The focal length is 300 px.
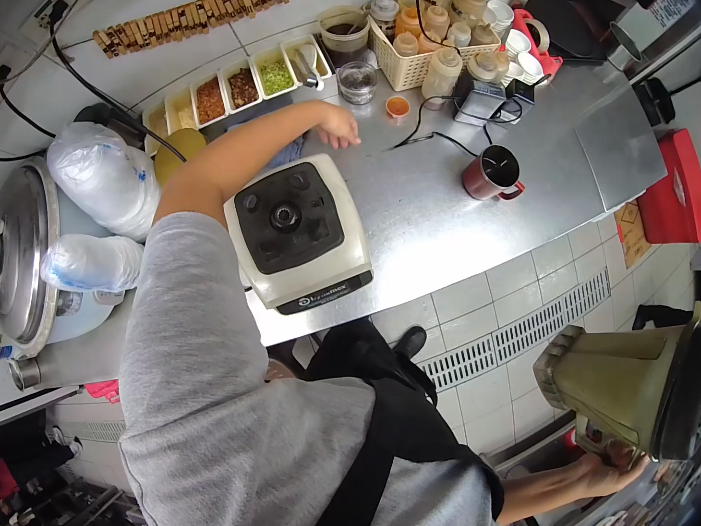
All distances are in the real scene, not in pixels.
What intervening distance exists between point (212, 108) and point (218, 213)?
1.272 ft

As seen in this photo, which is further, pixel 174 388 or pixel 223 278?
pixel 223 278

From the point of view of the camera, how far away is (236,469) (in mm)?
115

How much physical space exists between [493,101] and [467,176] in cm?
16.8

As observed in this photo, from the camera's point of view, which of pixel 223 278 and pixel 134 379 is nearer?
pixel 134 379

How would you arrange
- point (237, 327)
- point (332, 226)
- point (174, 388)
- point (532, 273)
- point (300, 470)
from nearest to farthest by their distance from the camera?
1. point (174, 388)
2. point (300, 470)
3. point (237, 327)
4. point (332, 226)
5. point (532, 273)

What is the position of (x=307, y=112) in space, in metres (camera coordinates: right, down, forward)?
(-0.055, -0.205, 0.362)

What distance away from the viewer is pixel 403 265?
56.9 cm

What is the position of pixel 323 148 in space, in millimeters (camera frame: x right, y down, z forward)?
(-53, -234, 571)

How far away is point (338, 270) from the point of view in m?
0.408

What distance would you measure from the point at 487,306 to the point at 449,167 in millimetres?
998

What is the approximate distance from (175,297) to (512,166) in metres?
0.551

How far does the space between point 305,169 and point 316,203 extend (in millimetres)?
52

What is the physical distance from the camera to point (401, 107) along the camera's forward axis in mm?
554

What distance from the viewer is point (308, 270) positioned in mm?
411

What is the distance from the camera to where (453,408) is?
1.334 meters

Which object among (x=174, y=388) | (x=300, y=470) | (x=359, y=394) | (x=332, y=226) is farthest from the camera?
(x=332, y=226)

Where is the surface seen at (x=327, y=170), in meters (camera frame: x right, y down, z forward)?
(-0.031, -0.131, 0.405)

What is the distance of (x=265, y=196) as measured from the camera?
39.3 cm

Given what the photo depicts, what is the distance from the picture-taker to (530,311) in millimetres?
1333

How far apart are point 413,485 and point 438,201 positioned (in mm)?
506

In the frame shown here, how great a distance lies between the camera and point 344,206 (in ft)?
1.334

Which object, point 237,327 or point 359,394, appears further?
point 359,394
